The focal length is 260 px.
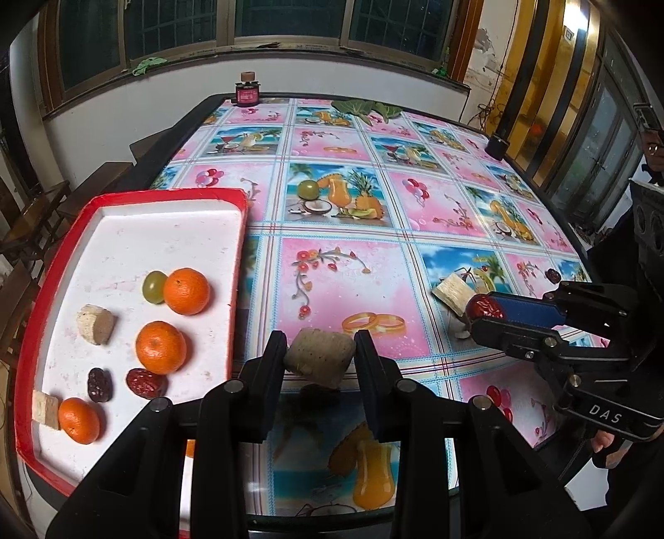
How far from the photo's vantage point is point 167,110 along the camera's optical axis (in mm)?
1037

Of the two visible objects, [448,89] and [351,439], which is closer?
[351,439]

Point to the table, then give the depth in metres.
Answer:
(415, 215), 0.301 metres

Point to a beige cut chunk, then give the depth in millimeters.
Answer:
(319, 358), 104 millimeters

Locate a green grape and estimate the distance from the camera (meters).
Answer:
(154, 286), 0.170 meters

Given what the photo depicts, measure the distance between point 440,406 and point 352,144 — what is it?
1.420ft

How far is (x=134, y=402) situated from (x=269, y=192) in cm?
26.6

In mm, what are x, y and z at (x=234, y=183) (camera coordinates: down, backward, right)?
(-115, -306, -110)

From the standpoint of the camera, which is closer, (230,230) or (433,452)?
(433,452)

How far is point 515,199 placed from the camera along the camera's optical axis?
39.3cm

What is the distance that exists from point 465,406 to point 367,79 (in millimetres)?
1478

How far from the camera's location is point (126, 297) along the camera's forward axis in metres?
0.178

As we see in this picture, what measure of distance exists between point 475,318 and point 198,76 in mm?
1511

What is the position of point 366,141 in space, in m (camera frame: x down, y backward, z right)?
(-0.241, -0.425, 0.087)

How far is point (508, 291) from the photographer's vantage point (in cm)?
24.4

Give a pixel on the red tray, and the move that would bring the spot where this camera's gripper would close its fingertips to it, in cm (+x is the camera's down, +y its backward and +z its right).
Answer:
(124, 199), offset (-11.8, -9.3, -22.4)

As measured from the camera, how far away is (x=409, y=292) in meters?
0.229

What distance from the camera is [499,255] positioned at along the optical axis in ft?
0.920

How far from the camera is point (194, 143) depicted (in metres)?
0.378

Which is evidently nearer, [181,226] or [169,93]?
[181,226]

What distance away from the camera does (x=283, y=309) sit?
8.11 inches
